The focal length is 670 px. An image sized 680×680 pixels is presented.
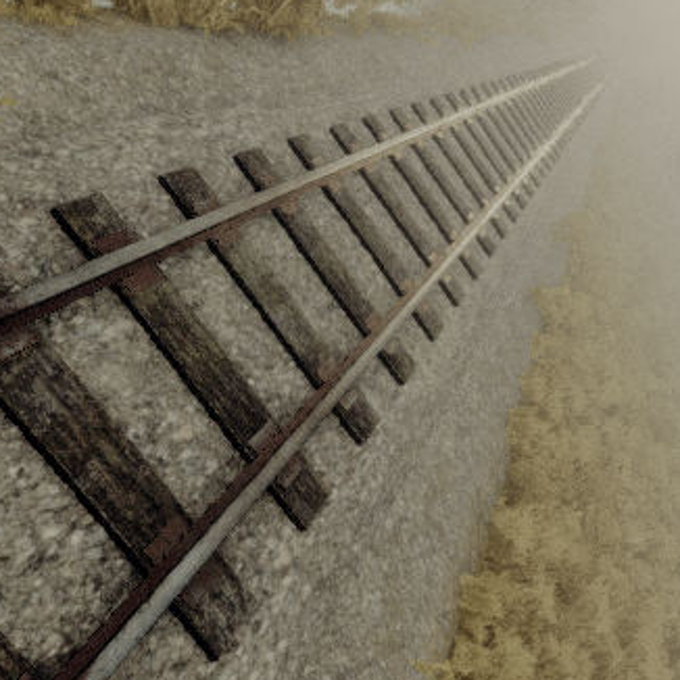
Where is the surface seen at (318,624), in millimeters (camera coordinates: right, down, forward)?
(-105, 1754, 4342)

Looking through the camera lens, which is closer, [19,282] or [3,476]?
[3,476]

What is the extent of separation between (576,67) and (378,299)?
29.4 metres

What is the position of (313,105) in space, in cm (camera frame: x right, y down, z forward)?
(-27, -271, 757)

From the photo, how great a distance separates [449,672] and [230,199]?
4.17 meters

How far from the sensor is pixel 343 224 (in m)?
6.67

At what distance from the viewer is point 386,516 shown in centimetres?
535

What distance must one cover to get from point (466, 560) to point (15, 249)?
4.38 m

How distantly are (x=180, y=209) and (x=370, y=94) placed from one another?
4910 millimetres

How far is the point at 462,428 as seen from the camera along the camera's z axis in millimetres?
6822

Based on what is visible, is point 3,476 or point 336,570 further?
point 336,570

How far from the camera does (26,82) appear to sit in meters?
4.71

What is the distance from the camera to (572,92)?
978 inches

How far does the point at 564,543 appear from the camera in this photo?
7.34m

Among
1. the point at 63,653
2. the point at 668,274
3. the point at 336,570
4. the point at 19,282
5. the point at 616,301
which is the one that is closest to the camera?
the point at 63,653

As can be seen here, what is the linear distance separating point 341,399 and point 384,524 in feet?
3.38

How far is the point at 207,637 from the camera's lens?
3.59 metres

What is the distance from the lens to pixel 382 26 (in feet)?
40.2

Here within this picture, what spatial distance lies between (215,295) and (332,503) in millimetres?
1674

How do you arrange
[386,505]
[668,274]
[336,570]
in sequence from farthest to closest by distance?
1. [668,274]
2. [386,505]
3. [336,570]

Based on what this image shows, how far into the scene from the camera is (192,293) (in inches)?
186

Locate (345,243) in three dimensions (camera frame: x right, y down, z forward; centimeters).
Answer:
(8, -97, 654)

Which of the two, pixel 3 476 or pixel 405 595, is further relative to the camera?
pixel 405 595
